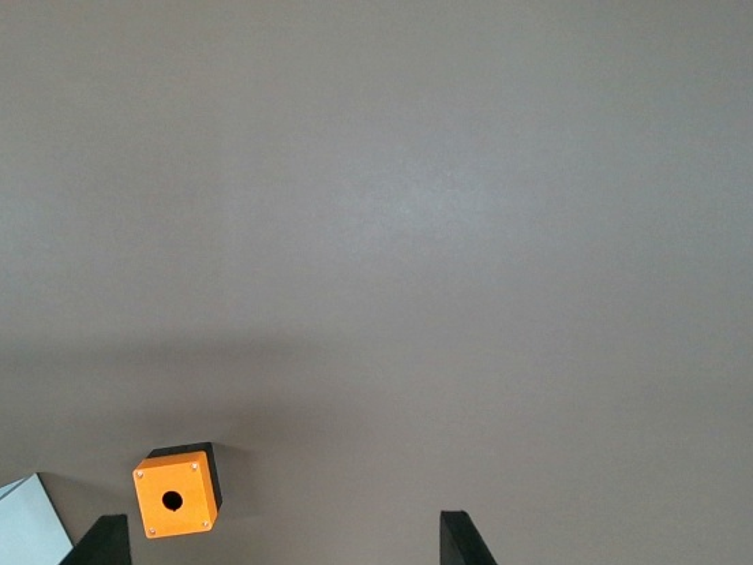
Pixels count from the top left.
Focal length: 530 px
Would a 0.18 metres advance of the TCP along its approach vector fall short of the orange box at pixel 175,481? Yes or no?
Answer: Yes
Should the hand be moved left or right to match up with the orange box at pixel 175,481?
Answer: left
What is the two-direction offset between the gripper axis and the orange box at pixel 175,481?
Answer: 0.136 metres left, 0.142 metres down
